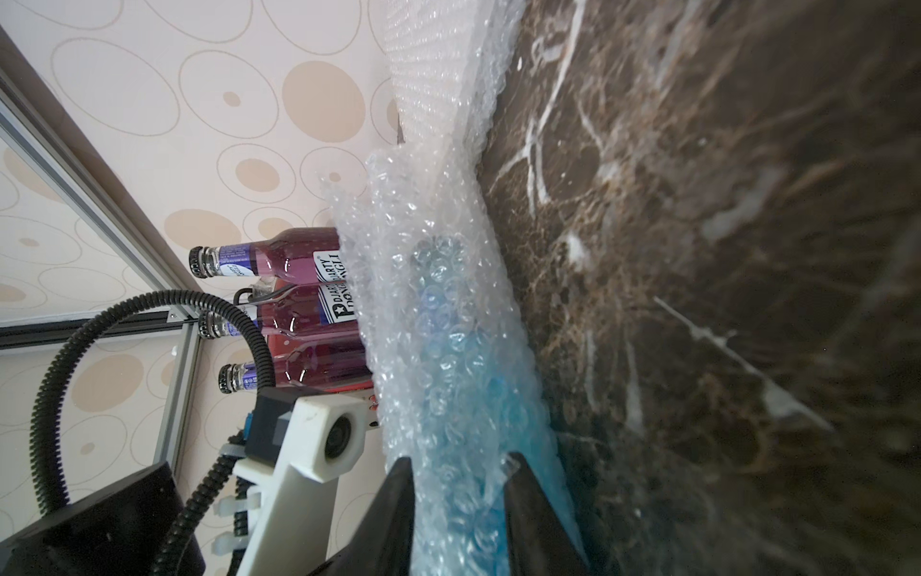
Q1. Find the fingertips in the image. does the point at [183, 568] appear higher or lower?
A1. lower

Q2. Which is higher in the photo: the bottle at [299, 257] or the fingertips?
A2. the bottle at [299, 257]

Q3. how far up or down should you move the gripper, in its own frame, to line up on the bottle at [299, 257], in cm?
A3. down by 2.8 centimetres

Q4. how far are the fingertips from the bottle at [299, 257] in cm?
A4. 27.8 centimetres

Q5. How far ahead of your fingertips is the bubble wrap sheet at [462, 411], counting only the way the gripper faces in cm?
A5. 2.0 centimetres

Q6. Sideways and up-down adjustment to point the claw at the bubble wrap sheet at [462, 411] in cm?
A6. right by 0.1 centimetres, up by 0.1 centimetres

